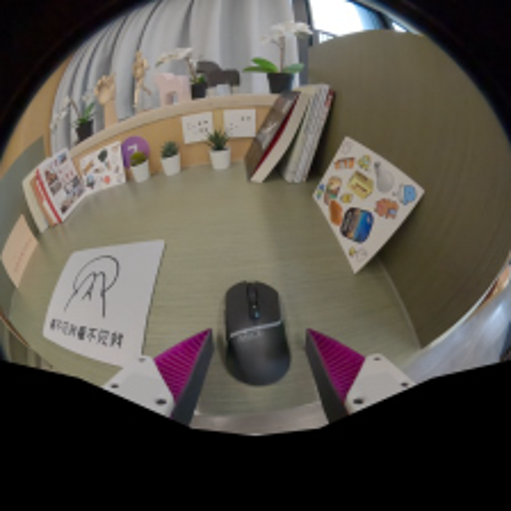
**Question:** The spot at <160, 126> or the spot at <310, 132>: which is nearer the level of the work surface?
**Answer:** The spot at <310, 132>

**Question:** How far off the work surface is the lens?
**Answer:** Approx. 20.2 cm

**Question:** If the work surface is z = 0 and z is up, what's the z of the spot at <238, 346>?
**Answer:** Approx. 3.5 cm

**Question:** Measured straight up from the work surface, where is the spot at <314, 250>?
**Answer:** Approx. 0.0 cm

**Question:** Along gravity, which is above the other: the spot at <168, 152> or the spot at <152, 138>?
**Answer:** The spot at <152, 138>

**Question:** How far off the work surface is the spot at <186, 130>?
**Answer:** Approx. 11.6 cm

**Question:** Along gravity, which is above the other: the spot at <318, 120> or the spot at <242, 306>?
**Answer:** The spot at <318, 120>

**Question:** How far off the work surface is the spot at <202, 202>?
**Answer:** Approx. 0.0 cm

